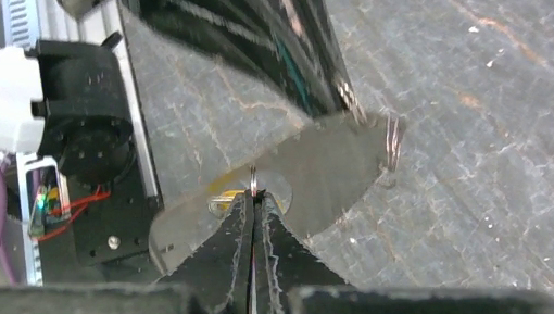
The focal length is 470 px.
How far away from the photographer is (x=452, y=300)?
0.111 ft

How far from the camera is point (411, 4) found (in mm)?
549

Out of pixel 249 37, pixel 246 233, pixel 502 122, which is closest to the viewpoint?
pixel 246 233

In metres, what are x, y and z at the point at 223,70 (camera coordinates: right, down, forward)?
(-0.058, -0.094, 0.504)

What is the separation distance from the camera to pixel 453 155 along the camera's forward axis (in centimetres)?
47.6

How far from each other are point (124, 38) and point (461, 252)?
16.18 inches

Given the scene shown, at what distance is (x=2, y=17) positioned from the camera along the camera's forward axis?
1.697 feet

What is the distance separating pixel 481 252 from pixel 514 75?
20.4 centimetres

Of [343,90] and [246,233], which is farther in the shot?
[343,90]

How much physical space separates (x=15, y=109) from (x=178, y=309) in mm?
318

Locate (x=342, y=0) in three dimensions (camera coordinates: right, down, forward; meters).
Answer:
(0.076, -0.182, 0.547)

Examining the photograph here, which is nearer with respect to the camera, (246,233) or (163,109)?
(246,233)

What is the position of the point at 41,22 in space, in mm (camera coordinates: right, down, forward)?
(-266, -152, 516)

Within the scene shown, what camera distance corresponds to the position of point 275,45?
15.2 cm

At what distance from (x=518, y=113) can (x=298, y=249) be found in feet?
1.560

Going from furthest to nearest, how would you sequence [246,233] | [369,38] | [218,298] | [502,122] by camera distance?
1. [369,38]
2. [502,122]
3. [246,233]
4. [218,298]

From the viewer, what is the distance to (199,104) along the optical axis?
0.486 m

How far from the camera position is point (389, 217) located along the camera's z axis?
44.8 centimetres

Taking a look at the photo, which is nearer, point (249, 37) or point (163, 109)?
point (249, 37)

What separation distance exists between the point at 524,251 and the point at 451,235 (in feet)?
0.220

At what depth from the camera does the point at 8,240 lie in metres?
0.420

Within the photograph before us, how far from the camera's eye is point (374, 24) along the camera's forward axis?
1.757ft

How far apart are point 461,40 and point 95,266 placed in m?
0.449
